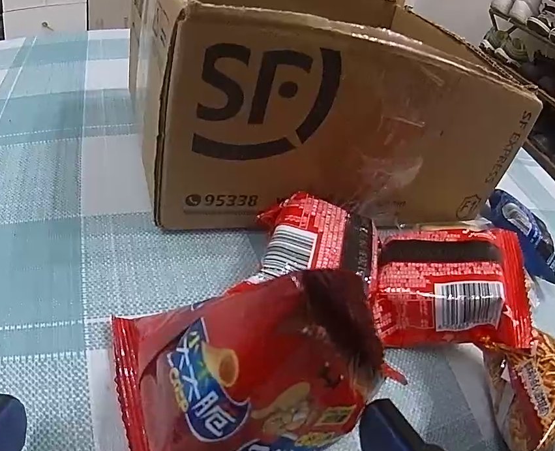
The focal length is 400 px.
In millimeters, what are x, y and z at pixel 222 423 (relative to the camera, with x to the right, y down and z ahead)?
(-14, 54, 100)

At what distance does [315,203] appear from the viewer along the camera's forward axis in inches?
9.27

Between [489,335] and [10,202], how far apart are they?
0.307m

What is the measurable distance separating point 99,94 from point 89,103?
22 mm

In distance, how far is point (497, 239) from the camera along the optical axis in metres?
0.219

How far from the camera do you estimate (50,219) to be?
22.6 cm

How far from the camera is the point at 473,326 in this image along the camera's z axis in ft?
0.641

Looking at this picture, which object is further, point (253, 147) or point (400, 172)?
point (400, 172)

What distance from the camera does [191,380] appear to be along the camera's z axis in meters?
0.105

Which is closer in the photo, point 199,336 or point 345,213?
point 199,336

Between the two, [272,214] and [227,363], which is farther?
[272,214]

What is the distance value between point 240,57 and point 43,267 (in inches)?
6.08

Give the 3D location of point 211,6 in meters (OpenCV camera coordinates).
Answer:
(-0.023, -0.094, 0.152)

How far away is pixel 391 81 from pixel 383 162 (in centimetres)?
5.7

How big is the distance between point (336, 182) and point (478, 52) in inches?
7.76

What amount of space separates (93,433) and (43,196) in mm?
168

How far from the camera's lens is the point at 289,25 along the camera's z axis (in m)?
0.167

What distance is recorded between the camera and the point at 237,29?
0.531 ft

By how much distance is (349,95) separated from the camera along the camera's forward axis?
0.667 ft

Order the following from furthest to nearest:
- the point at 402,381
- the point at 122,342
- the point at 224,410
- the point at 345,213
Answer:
the point at 345,213
the point at 402,381
the point at 122,342
the point at 224,410

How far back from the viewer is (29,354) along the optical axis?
0.158 m

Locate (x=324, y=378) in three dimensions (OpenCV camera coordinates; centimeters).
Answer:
(1.4, 4.1, 10.4)

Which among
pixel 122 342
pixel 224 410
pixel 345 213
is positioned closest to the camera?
pixel 224 410
